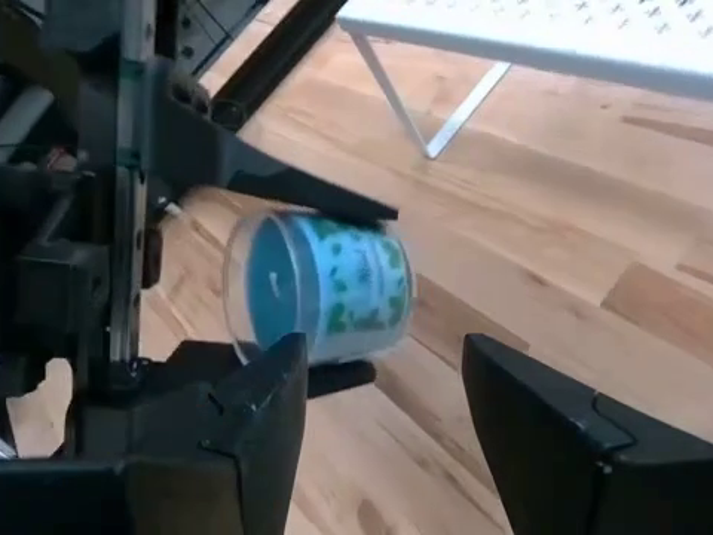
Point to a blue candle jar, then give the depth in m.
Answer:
[317,283], 0.131 m

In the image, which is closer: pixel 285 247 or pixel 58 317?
pixel 58 317

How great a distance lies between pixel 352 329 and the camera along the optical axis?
0.451 ft

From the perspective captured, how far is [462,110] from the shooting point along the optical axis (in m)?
0.44

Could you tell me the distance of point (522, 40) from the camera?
229 millimetres

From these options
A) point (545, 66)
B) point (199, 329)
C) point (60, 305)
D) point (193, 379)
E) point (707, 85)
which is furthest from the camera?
point (199, 329)

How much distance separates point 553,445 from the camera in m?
0.07

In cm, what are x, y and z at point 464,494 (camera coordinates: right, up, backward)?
(6.5, -13.8, -29.2)

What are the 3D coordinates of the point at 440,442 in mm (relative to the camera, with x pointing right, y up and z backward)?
(55, -114, -313)

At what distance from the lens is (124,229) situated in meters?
0.14

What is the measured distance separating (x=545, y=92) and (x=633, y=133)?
8.6 centimetres

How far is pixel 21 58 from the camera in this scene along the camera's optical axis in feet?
1.31

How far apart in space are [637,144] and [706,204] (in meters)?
0.07

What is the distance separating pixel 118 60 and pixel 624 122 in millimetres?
357

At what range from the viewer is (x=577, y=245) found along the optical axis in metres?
0.33

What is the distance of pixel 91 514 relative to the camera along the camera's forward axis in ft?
0.11

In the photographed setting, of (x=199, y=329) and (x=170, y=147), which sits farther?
(x=199, y=329)

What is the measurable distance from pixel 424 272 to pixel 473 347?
0.923ft
